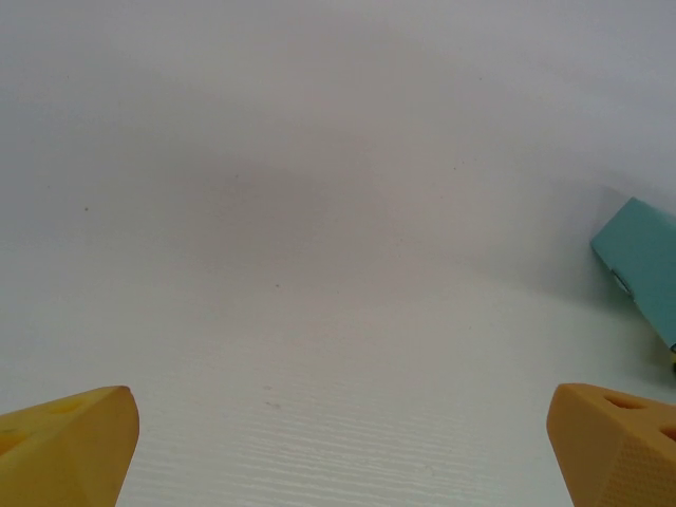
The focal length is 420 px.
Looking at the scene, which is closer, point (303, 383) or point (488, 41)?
point (303, 383)

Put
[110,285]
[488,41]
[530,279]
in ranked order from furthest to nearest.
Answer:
[488,41] → [530,279] → [110,285]

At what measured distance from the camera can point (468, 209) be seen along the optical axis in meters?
0.271

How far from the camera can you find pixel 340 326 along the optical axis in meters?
0.232

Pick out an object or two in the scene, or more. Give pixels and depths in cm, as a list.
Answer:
- teal-green paper box [641, 263]: 24.2 cm

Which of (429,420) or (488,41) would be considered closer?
(429,420)

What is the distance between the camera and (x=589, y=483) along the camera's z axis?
0.260 ft

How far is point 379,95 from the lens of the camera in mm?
276

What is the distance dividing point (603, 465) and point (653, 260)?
0.691 ft

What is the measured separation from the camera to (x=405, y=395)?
0.230 m

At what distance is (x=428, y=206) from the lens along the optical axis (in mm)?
265

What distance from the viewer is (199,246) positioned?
8.84 inches

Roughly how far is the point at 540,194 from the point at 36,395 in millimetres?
317

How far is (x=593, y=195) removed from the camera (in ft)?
0.982

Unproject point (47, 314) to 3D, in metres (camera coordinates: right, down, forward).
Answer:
(-0.140, 0.030, 0.200)

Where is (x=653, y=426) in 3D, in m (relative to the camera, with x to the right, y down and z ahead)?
(0.054, 0.029, 0.070)

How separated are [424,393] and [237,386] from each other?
0.339 feet

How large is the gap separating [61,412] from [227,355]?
0.447 ft
